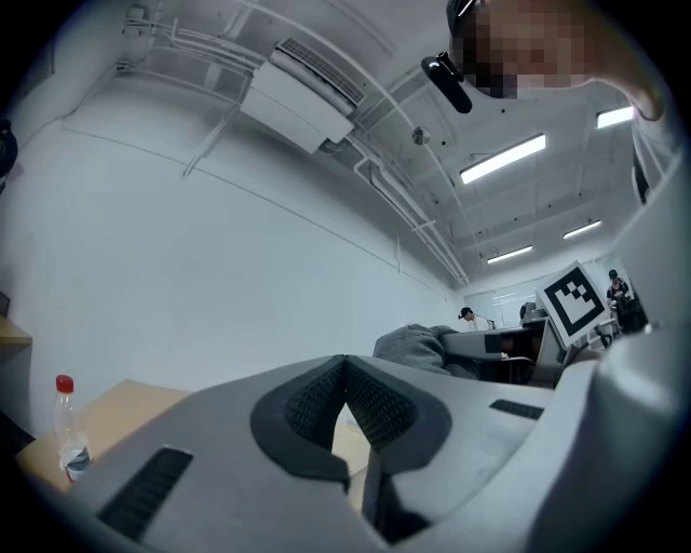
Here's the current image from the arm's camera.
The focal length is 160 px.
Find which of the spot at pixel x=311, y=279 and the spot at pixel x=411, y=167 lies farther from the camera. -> the spot at pixel x=411, y=167
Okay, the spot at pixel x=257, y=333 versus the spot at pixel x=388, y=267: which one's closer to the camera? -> the spot at pixel x=257, y=333
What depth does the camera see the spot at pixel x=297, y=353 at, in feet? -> 3.6 feet
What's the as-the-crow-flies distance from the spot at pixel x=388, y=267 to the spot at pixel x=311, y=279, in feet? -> 4.1 feet
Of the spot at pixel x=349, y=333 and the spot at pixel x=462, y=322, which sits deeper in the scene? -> the spot at pixel x=462, y=322
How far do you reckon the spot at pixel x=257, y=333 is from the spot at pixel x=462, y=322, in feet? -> 19.0 feet
